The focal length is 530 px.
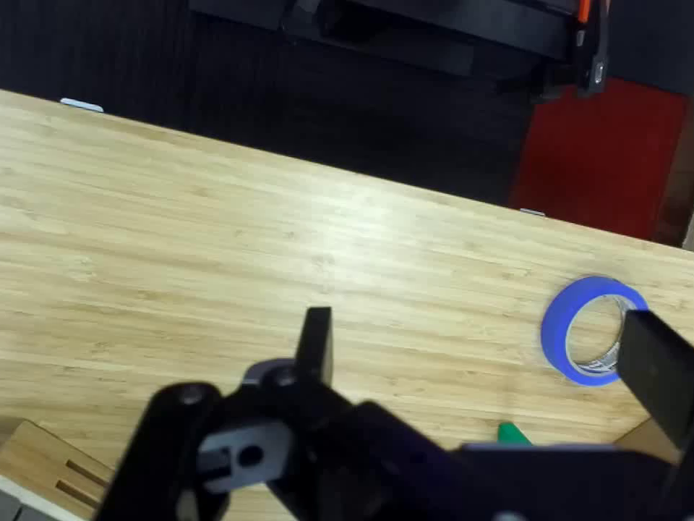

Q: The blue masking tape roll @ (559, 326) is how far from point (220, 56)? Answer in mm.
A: About 981 millimeters apart.
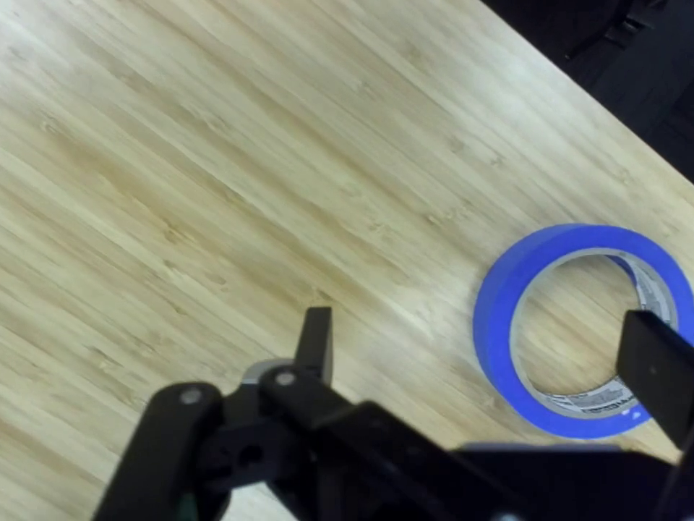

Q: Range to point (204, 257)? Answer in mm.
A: The depth is 260 millimeters.
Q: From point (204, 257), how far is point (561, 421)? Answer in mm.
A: Close to 188 millimeters.
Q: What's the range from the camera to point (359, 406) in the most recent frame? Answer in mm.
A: Roughly 98 millimeters.
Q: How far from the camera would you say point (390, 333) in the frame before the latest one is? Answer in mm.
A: I'd estimate 476 millimeters.
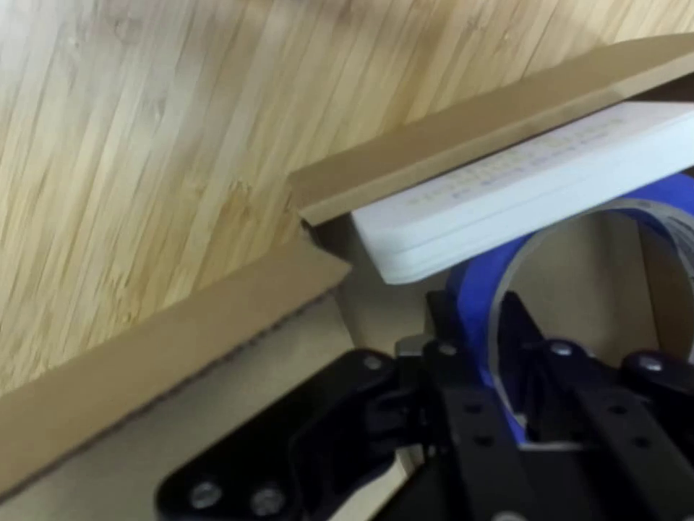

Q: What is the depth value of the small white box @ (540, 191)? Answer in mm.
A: That's 132 millimeters.
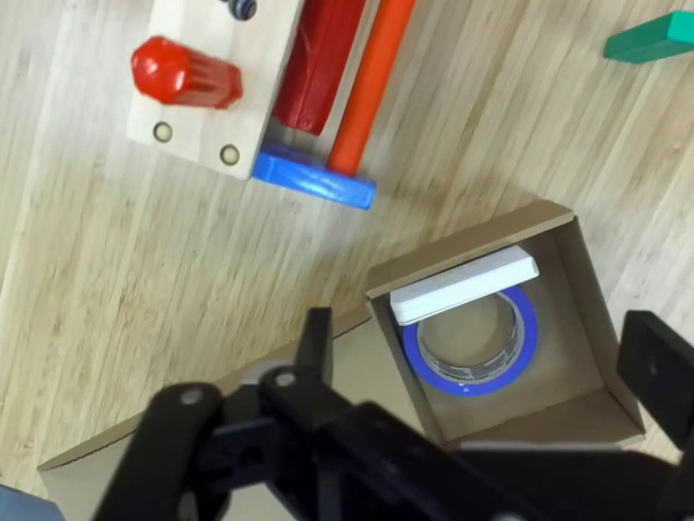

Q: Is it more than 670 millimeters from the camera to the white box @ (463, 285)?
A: no
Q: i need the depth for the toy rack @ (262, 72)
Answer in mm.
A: I'd say 282 millimeters.
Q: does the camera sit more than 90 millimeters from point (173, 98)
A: yes
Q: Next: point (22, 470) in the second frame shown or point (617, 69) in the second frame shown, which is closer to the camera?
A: Going with point (22, 470) in the second frame shown.
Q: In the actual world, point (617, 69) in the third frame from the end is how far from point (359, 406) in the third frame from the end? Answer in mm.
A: Approximately 1238 millimeters.
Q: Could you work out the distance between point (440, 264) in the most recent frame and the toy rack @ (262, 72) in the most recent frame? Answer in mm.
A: It's about 163 millimeters.
